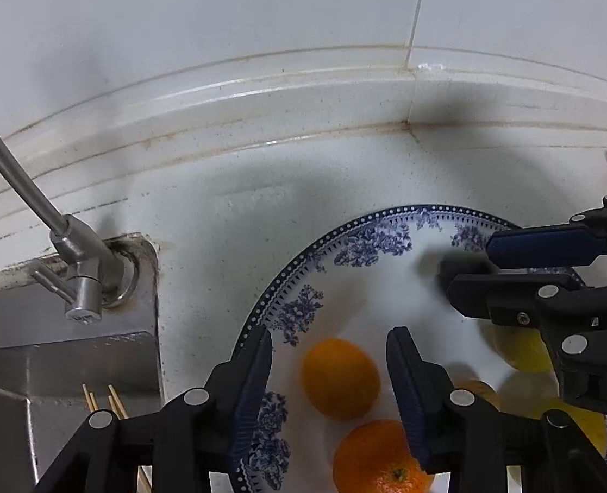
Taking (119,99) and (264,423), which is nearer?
(264,423)

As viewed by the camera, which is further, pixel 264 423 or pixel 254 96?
pixel 254 96

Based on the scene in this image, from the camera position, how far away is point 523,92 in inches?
8.43

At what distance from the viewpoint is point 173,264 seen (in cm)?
18.0

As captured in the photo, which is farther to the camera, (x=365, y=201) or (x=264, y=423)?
(x=365, y=201)

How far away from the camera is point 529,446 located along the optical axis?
0.186ft

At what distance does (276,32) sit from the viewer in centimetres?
16.9

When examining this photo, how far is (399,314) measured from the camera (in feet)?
0.514

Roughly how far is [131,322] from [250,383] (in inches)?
4.92

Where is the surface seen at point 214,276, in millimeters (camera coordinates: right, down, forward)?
(-48, 16, 176)

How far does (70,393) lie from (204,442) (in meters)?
0.331

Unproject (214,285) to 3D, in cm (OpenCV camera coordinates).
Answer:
(-4.8, 2.1, 17.3)

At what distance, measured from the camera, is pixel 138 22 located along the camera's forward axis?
0.140 metres

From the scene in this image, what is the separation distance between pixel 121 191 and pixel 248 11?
0.145 metres

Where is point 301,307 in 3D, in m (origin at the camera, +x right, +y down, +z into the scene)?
(-0.001, 0.028, 0.155)

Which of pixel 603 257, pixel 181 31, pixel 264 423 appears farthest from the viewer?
pixel 603 257

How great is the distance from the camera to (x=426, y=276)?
0.165 metres

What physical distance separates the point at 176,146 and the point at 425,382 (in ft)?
0.670

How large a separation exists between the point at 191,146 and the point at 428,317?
183 mm

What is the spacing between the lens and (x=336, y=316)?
15.5 centimetres

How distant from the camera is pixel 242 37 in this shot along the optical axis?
168 millimetres

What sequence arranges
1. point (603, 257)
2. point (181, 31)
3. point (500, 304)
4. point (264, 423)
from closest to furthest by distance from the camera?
point (500, 304)
point (264, 423)
point (181, 31)
point (603, 257)

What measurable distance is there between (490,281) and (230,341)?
0.121 metres
